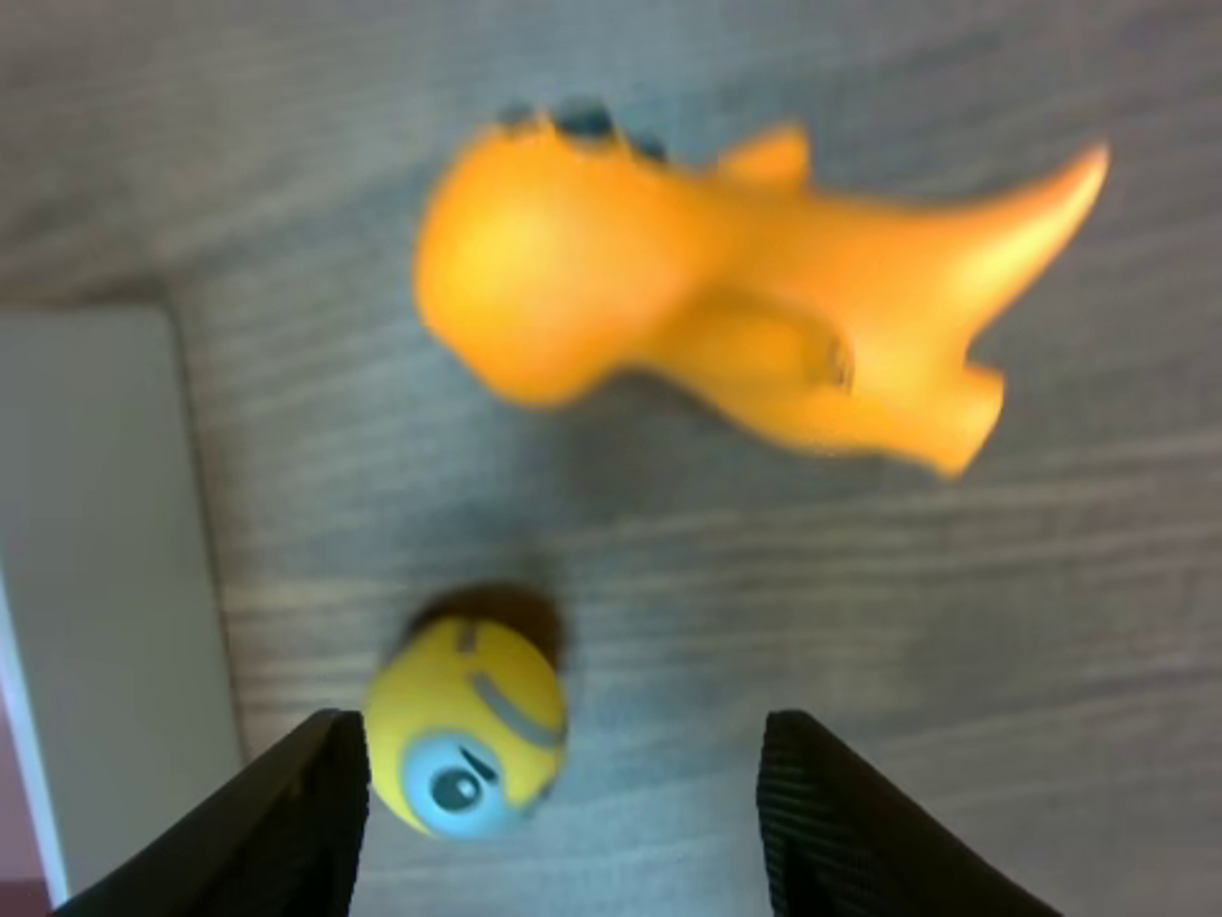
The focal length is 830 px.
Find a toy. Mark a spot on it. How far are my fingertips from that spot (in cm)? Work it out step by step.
Where the fingertips would meet: pixel (545, 758), depth ~ 9.5 cm
Toy: pixel (795, 296), depth ~ 16.7 cm
Forward = object depth - fingertip depth = 16.7 - 9.5 = 7.2 cm
Right of the fingertips ~ 5.0 cm
Down from the fingertips ~ -6.7 cm
Straight-line distance = sqrt(forward**2 + right**2 + down**2) = sqrt(7.2**2 + 5.0**2 + (-6.7)**2) = 11.0 cm
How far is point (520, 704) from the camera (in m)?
0.212
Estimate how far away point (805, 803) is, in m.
0.077
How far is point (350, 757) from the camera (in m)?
0.095
